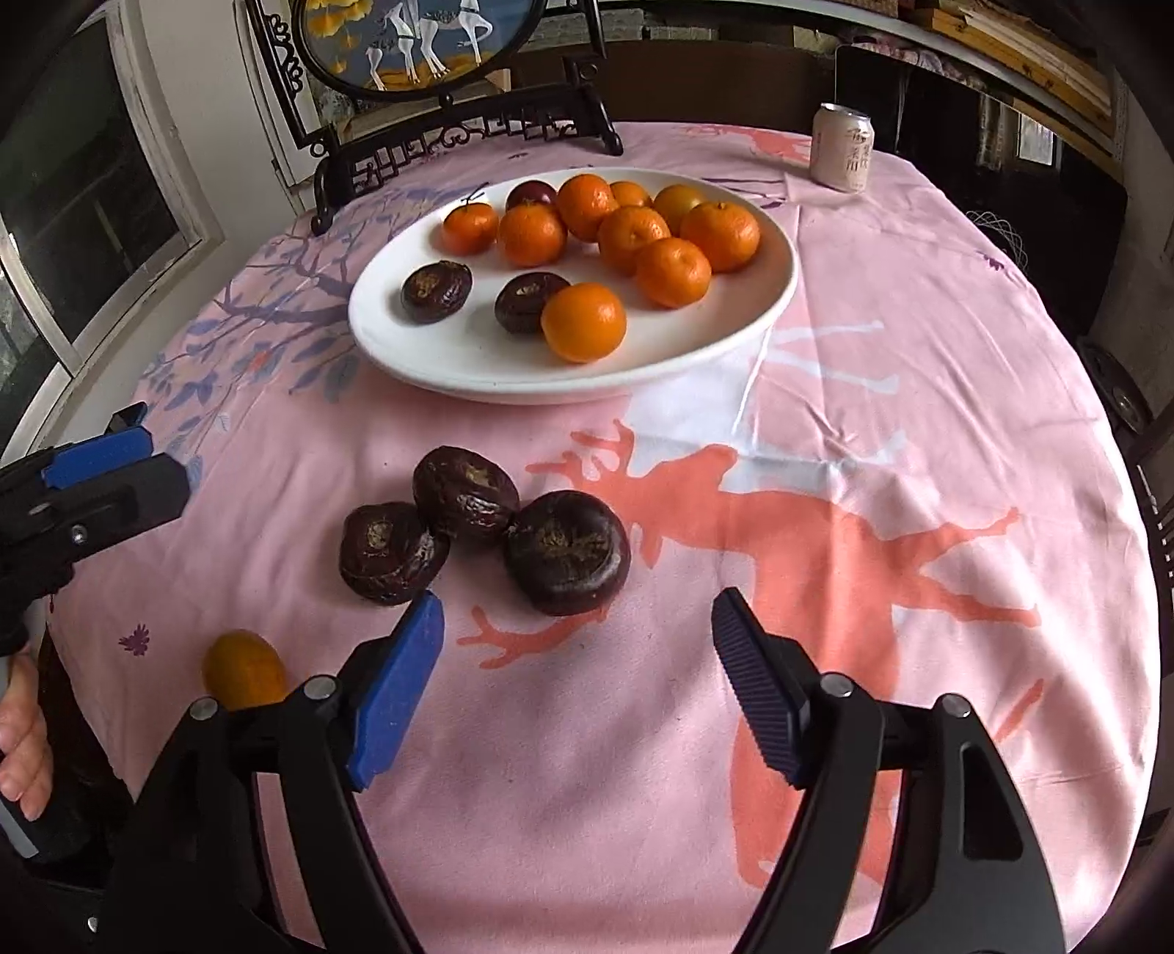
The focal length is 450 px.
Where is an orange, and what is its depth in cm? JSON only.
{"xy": [585, 319], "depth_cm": 18.1}
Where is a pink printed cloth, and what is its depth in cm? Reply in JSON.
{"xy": [902, 475], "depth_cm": 15.1}
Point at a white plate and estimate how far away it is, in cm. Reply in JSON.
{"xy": [467, 356], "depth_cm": 21.8}
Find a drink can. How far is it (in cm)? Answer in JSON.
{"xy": [841, 133], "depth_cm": 28.0}
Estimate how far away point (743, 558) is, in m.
0.15
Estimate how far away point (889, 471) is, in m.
0.15
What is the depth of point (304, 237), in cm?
44.2
